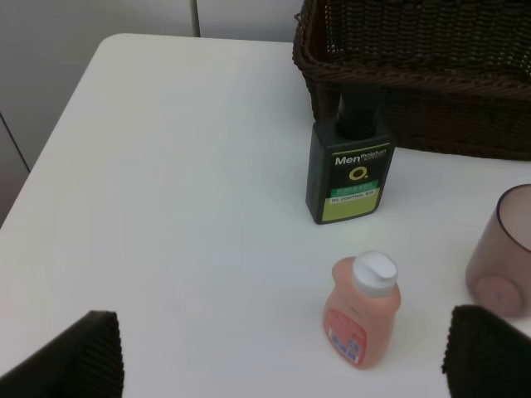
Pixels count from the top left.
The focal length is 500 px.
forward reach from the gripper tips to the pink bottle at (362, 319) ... 8.5 in
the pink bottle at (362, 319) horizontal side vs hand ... right
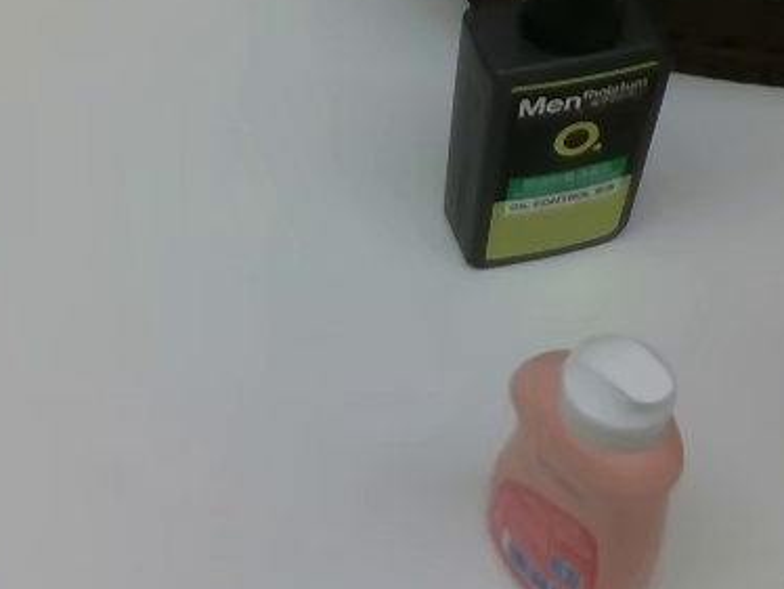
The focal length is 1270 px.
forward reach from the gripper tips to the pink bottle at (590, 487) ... 8.4 in
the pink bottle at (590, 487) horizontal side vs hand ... right
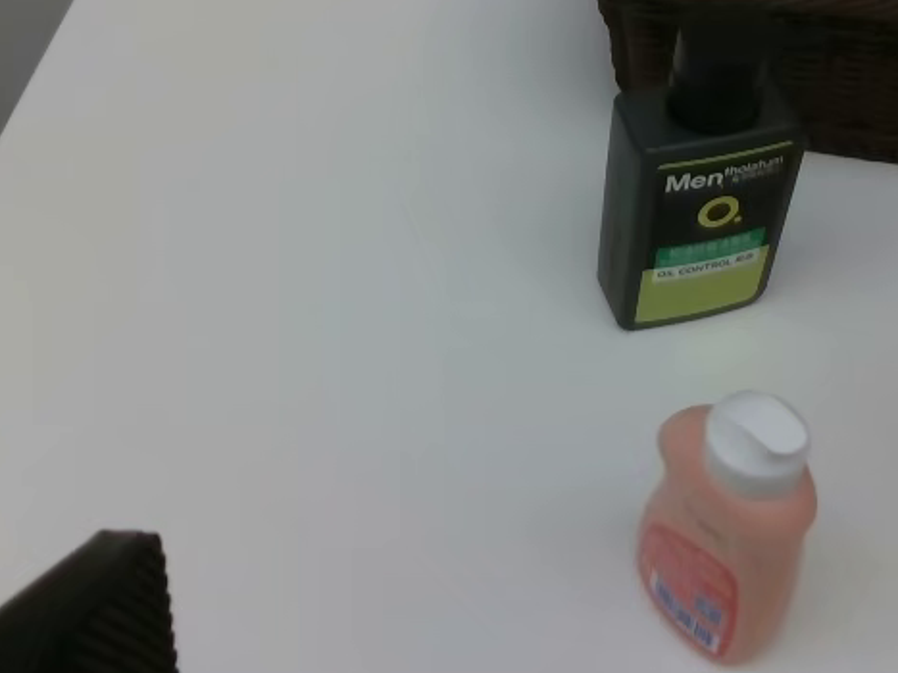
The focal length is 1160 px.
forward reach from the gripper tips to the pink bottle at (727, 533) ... 8.4 in
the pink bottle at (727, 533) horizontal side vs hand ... right
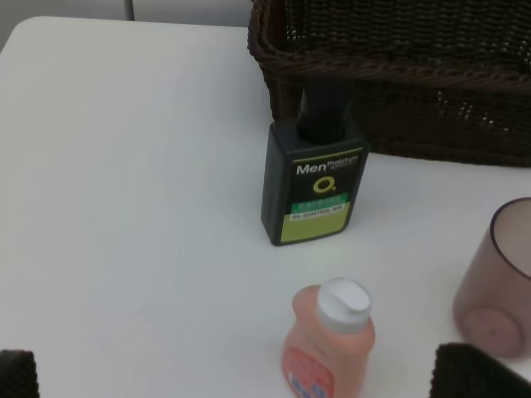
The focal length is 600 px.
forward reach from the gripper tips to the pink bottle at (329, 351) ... 7.1 in
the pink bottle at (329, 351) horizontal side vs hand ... right
